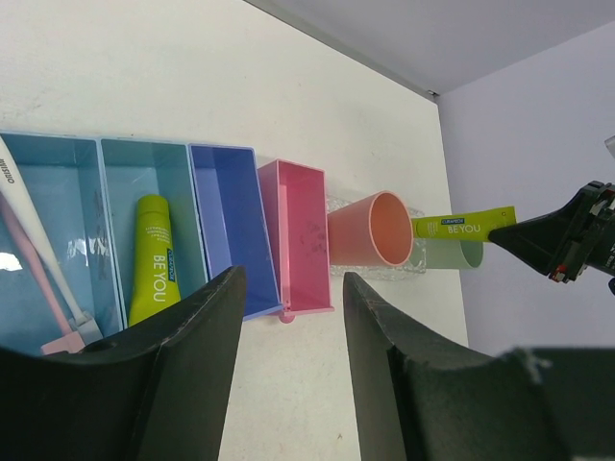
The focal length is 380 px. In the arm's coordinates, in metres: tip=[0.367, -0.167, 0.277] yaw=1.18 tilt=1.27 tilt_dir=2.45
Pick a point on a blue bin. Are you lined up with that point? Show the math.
Blue bin: pixel (233, 226)
Going straight down, the gripper lands at: (126, 303)
Gap right in the picture ≈ 0.120 m
Gap up in the picture ≈ 0.096 m
Picture right, in the arm's axes = (cos(yaw), sin(yaw)) = (cos(1.18), sin(1.18)) = (0.381, 0.925)
Picture up, in the arm's axes = (-sin(yaw), cos(yaw)) = (-0.925, 0.381)
Move = gap right × picture right + gap up × picture up = 0.120 × (0.381, 0.925) + 0.096 × (-0.925, 0.381) = (-0.043, 0.148) m
Goal = tip + move = (0.367, -0.167) + (-0.043, 0.148) = (0.324, -0.019) m
Length of the move = √((-0.043)² + 0.148²) = 0.154 m
Lined up (within 0.02 m)? 0.154 ≥ 0.02, so no
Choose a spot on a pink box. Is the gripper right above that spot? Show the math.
Pink box: pixel (291, 186)
Going straight down, the gripper lands at: (126, 303)
Gap right in the picture ≈ 0.201 m
Gap up in the picture ≈ 0.167 m
Picture right, in the arm's axes = (cos(yaw), sin(yaw)) = (cos(1.18), sin(1.18)) = (0.381, 0.925)
Picture up, in the arm's axes = (-sin(yaw), cos(yaw)) = (-0.925, 0.381)
Move = gap right × picture right + gap up × picture up = 0.201 × (0.381, 0.925) + 0.167 × (-0.925, 0.381) = (-0.078, 0.250) m
Goal = tip + move = (0.367, -0.167) + (-0.078, 0.250) = (0.289, 0.083) m
Length of the move = √((-0.078)² + 0.250²) = 0.262 m
Lined up (within 0.02 m)? 0.262 ≥ 0.02, so no
